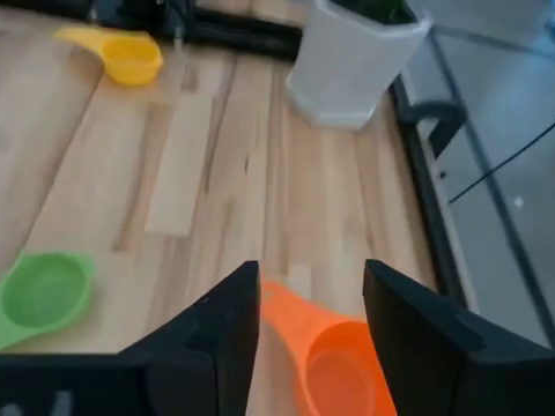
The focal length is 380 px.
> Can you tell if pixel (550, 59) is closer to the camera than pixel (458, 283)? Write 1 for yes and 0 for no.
0
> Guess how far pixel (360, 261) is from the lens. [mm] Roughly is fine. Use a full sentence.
The distance between the lens and pixel (360, 261) is 379 mm.
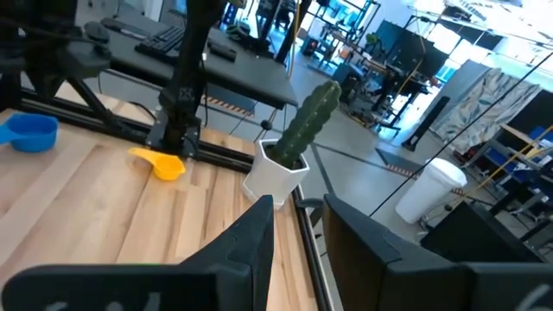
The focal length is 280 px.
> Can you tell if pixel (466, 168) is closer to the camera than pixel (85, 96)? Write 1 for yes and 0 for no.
0
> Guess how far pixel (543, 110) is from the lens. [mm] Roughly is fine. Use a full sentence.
The distance between the lens and pixel (543, 110) is 4246 mm.
